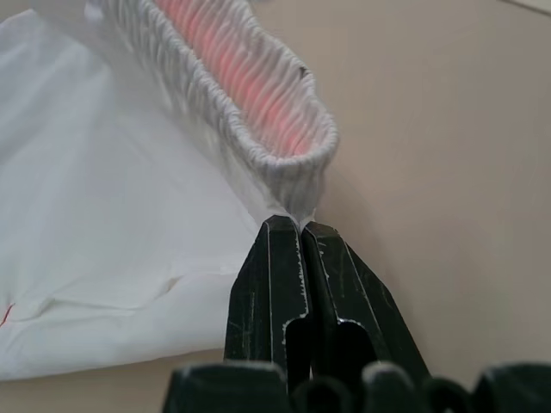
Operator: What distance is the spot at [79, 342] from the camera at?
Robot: approx. 14.9 centimetres
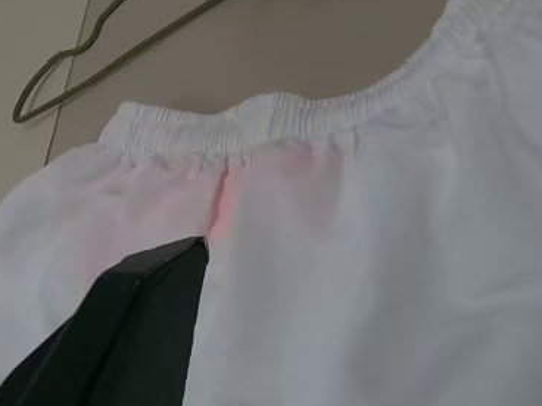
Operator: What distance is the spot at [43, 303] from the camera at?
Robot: approx. 30.7 centimetres
